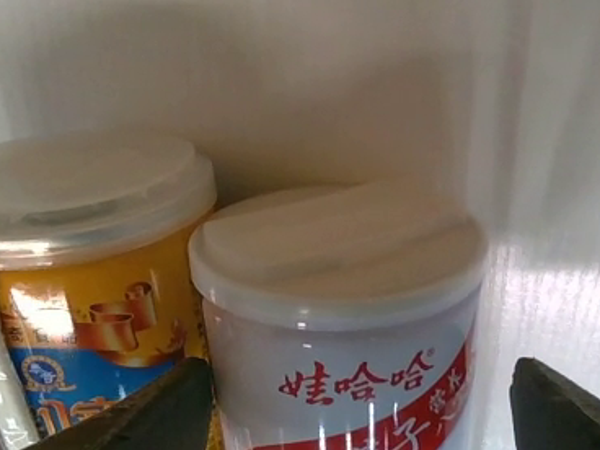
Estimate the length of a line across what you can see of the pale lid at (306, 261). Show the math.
True size ≈ 6.3 cm
Endpoints: (193, 273), (485, 243)
Size in pixels = √((485 − 193)² + (273 − 243)²) = 294 px
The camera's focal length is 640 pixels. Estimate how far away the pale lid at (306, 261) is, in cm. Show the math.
Distance from the camera = focal length × true size / size in pixels = 640 × 6.3 / 294 = 13.7 cm
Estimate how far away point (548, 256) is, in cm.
17.0
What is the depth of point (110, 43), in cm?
16.9
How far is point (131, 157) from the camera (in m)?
0.152
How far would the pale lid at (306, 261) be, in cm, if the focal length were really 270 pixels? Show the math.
Distance from the camera = focal length × true size / size in pixels = 270 × 6.3 / 294 = 5.8 cm
